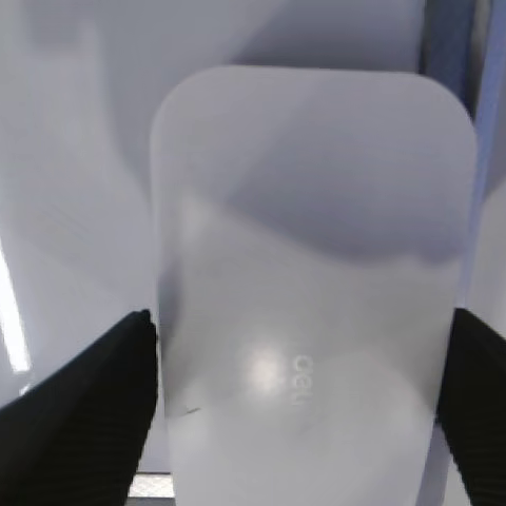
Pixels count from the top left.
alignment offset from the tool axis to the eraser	right by 0.3 cm / up by 2.2 cm
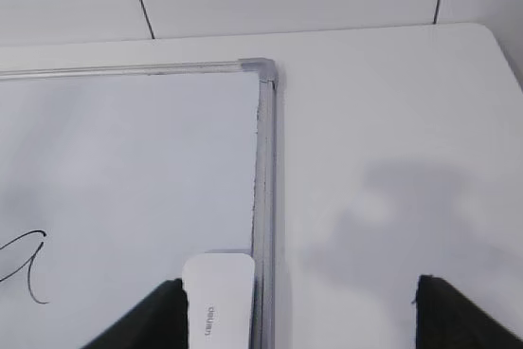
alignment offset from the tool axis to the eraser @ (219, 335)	left by 6.0 cm / down by 16.2 cm
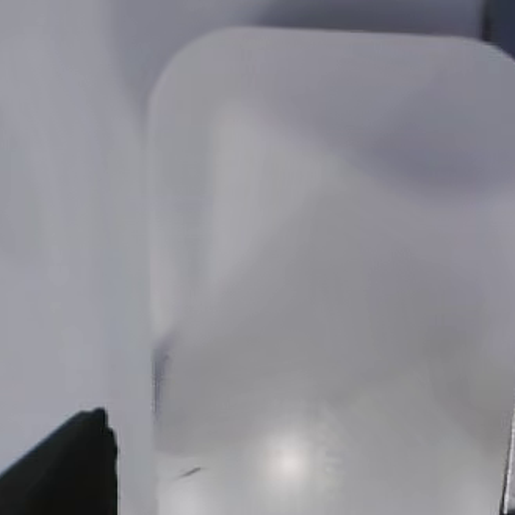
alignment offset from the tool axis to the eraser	right by 0.3 cm / up by 1.1 cm
